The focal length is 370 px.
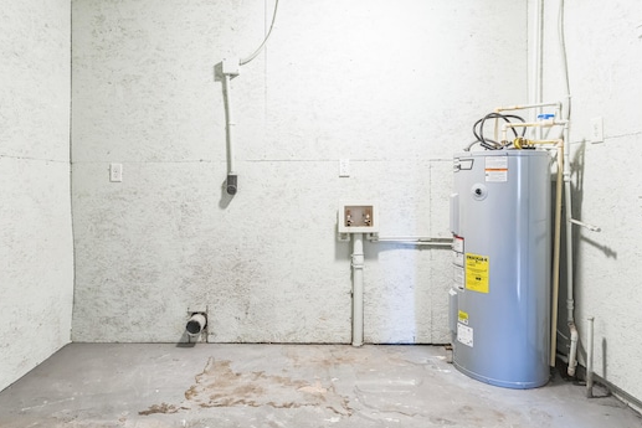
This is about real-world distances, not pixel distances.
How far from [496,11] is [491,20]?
62 millimetres

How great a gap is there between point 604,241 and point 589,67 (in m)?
0.89

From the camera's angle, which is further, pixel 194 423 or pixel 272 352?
pixel 272 352

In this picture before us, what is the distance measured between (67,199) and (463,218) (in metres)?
2.46

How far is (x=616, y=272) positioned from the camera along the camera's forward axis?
6.05 feet

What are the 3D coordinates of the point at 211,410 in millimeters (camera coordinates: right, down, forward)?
(-507, 900, 1693)

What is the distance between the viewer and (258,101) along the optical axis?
7.89 feet

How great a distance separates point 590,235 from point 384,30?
5.56 feet

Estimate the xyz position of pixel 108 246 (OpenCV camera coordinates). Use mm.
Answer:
(-1424, 214, 2394)

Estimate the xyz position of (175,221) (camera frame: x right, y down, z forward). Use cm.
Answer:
(-97, 5, 241)

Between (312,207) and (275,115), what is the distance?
66cm

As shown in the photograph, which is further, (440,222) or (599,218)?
(440,222)

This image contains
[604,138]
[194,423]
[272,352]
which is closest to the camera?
[194,423]

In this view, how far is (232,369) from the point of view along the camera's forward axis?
210 centimetres

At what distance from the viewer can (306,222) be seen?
8.06 ft

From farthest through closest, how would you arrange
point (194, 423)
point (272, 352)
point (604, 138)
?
point (272, 352) → point (604, 138) → point (194, 423)

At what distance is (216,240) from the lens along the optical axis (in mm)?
2433

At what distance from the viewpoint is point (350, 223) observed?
7.87ft

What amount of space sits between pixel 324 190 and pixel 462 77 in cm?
116

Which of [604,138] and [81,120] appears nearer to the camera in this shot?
[604,138]

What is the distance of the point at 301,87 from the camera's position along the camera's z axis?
2416 mm

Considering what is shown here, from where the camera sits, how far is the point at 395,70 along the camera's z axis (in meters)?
2.44

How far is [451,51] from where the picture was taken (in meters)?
2.44
